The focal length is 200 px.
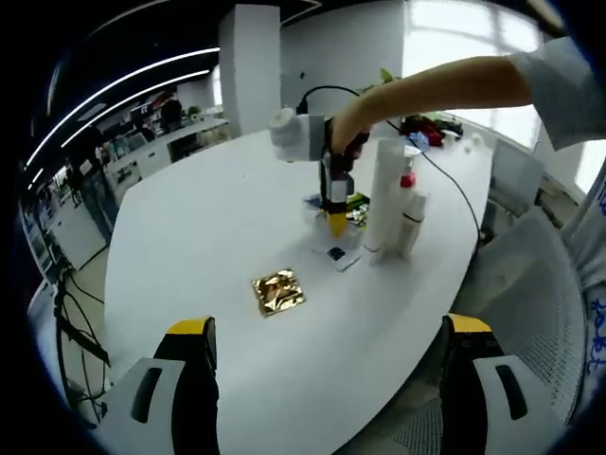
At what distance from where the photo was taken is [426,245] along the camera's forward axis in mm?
328

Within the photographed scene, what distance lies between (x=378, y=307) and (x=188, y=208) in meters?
0.48

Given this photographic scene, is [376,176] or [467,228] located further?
[467,228]

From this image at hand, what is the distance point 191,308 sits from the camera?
232 millimetres

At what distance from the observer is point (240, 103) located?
2038 millimetres

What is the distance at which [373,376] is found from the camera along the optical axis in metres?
0.17

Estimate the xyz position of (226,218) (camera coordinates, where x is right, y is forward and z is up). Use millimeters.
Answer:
(-205, 392, 32)

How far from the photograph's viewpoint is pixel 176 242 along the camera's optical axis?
0.34m

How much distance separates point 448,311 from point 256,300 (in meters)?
0.27

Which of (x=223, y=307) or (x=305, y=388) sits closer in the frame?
(x=305, y=388)

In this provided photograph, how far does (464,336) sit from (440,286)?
0.22 metres

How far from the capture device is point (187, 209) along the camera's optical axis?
0.42 meters

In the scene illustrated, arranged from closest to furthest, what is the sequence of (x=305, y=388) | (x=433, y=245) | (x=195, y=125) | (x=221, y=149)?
1. (x=305, y=388)
2. (x=433, y=245)
3. (x=221, y=149)
4. (x=195, y=125)

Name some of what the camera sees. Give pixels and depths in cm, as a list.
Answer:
- gold foil packet [277, 292]: 26.3 cm

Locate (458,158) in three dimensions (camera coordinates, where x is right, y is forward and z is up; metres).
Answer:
(0.656, 0.759, 0.361)

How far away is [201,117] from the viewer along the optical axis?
11.680 feet

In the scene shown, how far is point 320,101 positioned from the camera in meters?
2.57

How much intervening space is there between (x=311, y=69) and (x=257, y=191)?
2993 millimetres
